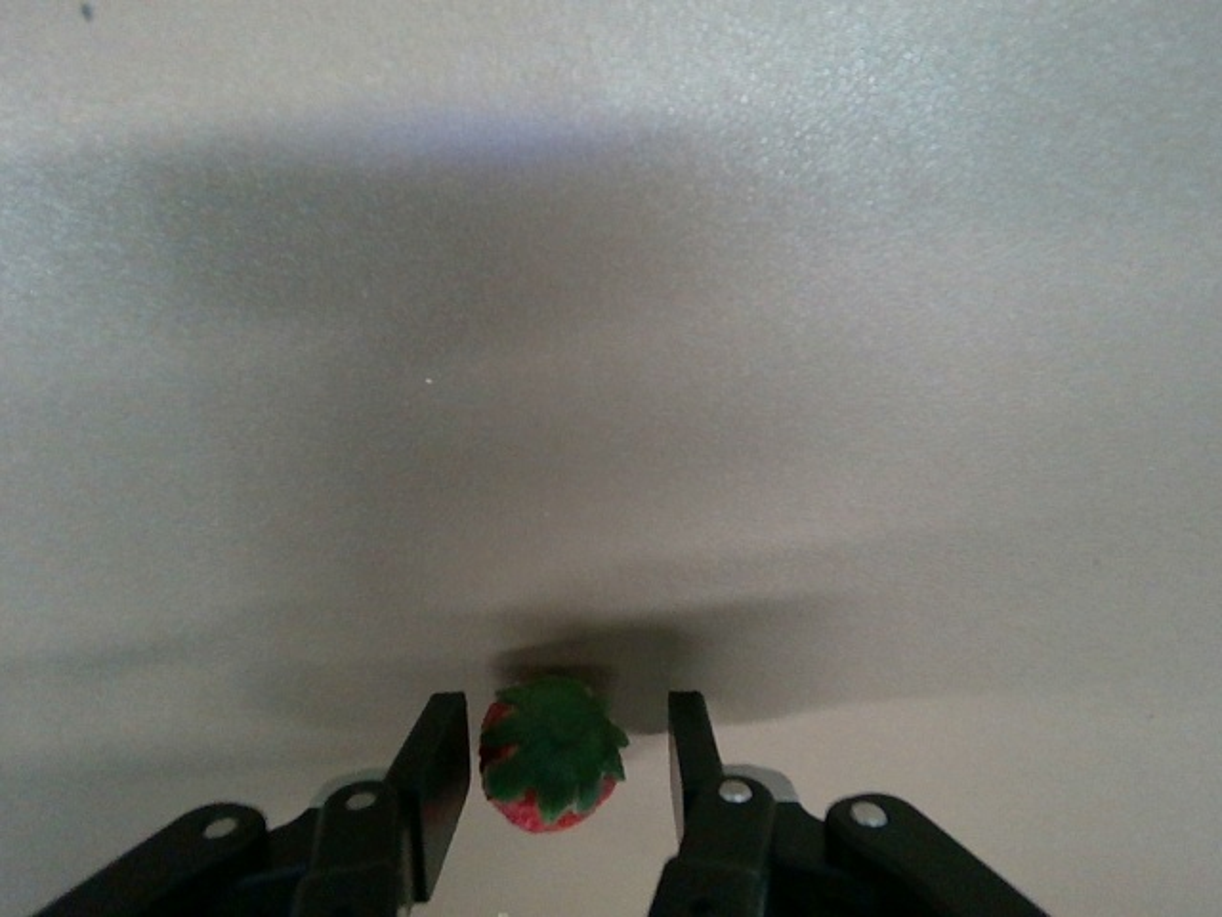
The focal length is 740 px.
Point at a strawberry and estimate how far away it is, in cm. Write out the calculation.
Location: (550, 759)
Edge pixels: (553, 675), (553, 828)
Apparent span = 828 − 675 = 153 px
Actual span ≈ 2.9 cm
Distance = focal length × actual span ÷ apparent span = 740 × 2.9 ÷ 153 = 14.0 cm
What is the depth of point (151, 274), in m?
0.132
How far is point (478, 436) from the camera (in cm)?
14.4
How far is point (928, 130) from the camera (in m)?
0.123
